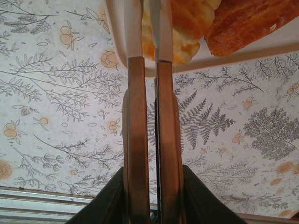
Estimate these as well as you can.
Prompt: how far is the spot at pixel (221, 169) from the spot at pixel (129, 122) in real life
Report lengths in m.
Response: Measured point to point, the spot at pixel (129, 122) and the spot at pixel (221, 169) are 0.272 metres apart.

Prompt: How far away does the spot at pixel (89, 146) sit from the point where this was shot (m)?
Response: In this image, the depth of the spot at pixel (89, 146) is roughly 0.236 metres.

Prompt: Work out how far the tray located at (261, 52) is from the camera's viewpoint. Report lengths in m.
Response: The photo places the tray located at (261, 52) at a depth of 0.198 metres.

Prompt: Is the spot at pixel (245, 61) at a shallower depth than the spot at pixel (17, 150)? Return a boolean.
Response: True

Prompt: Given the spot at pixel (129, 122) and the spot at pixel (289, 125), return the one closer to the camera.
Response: Weighing the spot at pixel (129, 122) against the spot at pixel (289, 125) for camera distance, the nearer is the spot at pixel (129, 122).

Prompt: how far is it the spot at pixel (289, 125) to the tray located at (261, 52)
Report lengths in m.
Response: The straight-line distance between the spot at pixel (289, 125) and the tray located at (261, 52) is 0.142 metres.

